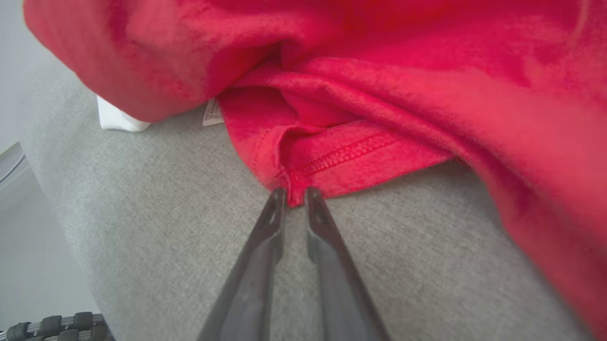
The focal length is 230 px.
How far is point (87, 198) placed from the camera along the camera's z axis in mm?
146

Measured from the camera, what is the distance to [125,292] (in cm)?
11.1

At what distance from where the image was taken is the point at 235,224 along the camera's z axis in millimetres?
110

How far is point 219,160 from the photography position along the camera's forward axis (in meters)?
0.131

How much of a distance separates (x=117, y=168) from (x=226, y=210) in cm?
9.6

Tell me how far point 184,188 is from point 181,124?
50 millimetres

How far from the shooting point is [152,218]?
126 mm

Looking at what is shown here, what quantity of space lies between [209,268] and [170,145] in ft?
0.288

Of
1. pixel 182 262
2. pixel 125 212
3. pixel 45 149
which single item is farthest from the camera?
pixel 45 149

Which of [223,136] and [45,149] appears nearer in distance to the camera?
[223,136]

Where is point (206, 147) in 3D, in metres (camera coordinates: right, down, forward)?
(-0.058, -0.024, 0.138)

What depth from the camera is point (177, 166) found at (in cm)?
13.7

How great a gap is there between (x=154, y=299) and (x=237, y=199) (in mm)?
60

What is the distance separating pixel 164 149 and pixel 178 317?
3.95 inches

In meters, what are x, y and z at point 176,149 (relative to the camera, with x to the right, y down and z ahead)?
(-0.080, -0.024, 0.144)

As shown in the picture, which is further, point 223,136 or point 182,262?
point 223,136

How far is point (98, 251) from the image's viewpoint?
0.125 metres

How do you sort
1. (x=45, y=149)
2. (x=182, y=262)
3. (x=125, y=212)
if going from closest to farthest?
(x=182, y=262) < (x=125, y=212) < (x=45, y=149)

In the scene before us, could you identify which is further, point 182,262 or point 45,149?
point 45,149

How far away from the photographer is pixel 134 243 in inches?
4.80

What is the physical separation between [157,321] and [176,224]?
45 mm

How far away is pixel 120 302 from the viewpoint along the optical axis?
0.108 m

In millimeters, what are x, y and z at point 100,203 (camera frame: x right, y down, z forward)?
(-129, 10, 142)
